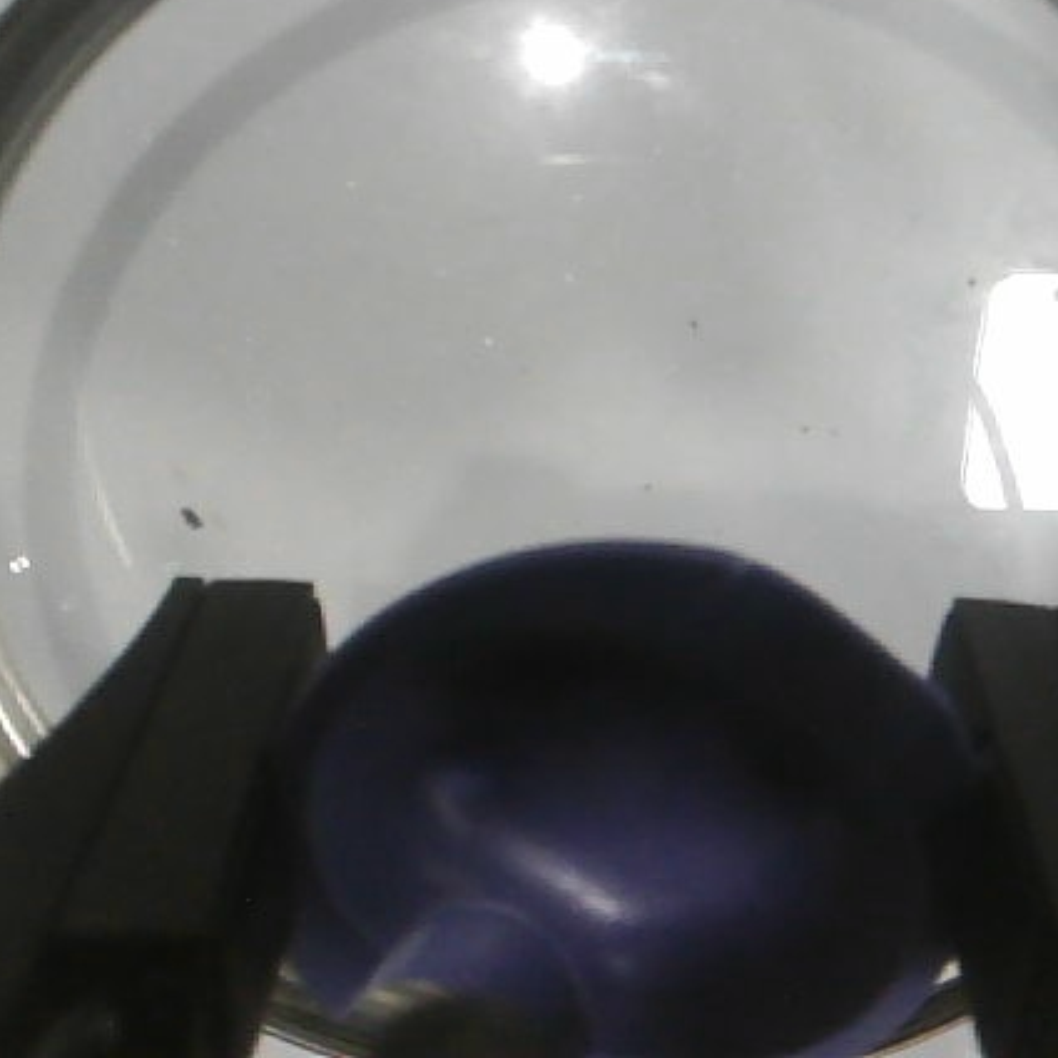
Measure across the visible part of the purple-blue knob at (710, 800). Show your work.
Actual size ≈ 4.9 cm
Opposite edges: (297, 800), (947, 800)
Size in the image = 947 - 297 = 650 px
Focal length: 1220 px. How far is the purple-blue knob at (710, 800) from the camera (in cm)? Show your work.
Depth = focal length · actual size / size in the image = 1220 · 4.9 / 650 = 9.2 cm
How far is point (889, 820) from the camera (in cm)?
9.4
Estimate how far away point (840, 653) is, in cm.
9.2
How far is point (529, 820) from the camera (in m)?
0.094
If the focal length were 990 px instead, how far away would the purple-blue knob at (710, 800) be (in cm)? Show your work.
Depth = focal length · actual size / size in the image = 990 · 4.9 / 650 = 7.5 cm
